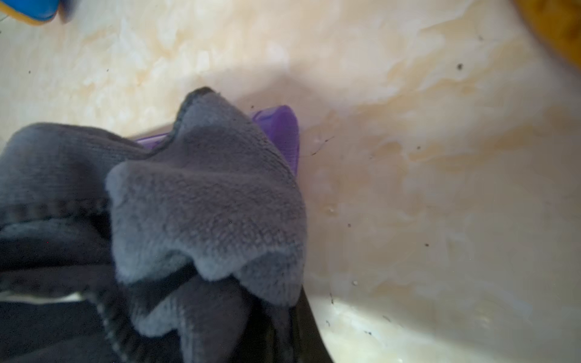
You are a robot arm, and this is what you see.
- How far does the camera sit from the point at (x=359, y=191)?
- 11.6 centimeters
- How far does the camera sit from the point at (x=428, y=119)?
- 10.3 centimeters
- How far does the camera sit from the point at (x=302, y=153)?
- 12.9 centimeters
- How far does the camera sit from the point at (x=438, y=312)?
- 10.1 centimeters
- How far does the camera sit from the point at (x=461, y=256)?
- 9.7 centimeters
